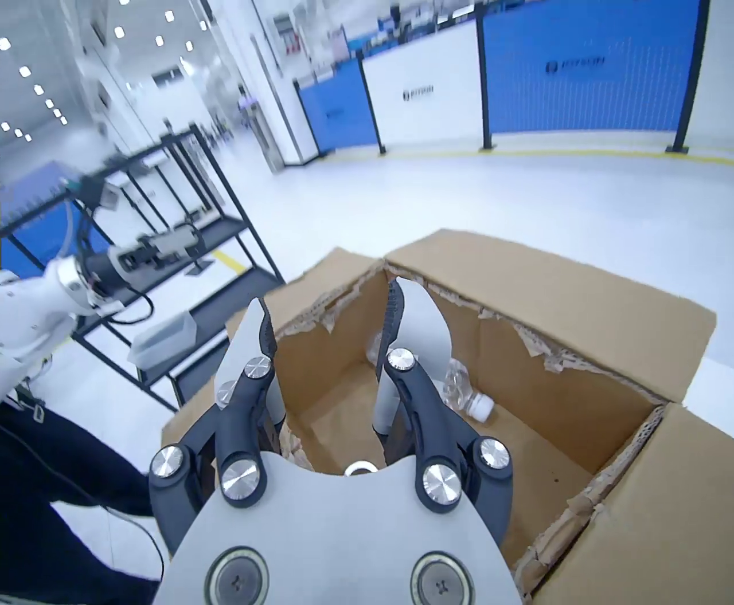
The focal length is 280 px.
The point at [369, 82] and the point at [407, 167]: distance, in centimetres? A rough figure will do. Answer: 114
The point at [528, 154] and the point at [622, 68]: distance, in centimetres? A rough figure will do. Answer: 82
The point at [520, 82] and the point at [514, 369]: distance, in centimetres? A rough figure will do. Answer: 294
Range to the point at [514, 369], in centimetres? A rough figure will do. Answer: 27
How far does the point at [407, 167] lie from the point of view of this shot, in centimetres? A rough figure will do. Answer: 296
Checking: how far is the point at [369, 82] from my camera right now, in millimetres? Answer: 3081
